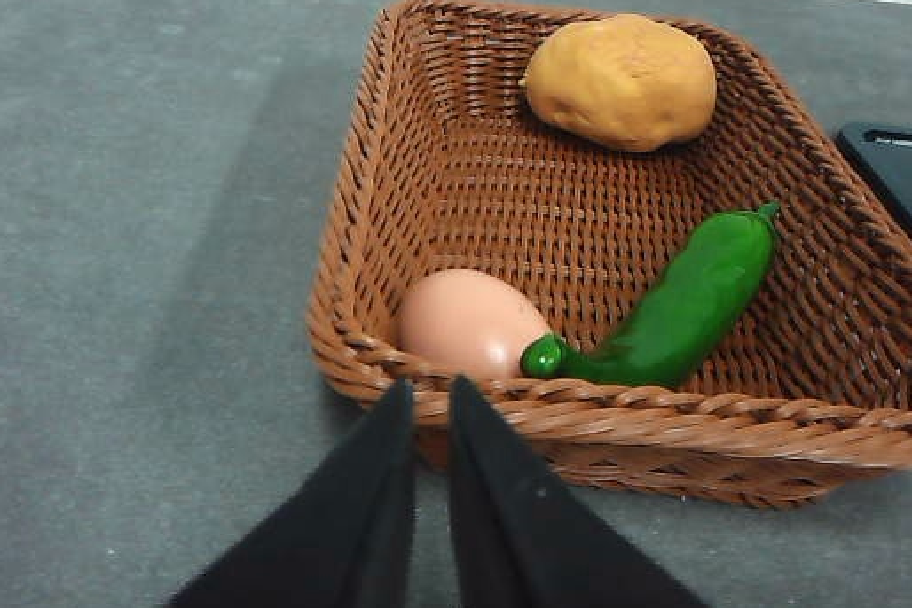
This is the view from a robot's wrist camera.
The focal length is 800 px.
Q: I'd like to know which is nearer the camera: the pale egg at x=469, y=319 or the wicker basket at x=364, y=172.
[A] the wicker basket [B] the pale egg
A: [B]
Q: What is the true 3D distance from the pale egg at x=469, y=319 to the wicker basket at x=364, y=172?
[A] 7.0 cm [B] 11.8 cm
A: [A]
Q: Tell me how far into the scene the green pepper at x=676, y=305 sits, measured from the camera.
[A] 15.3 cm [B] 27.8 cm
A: [B]
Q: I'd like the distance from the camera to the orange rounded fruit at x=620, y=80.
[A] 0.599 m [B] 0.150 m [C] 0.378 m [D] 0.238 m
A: [C]
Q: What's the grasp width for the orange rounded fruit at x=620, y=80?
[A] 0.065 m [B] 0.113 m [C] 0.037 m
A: [A]
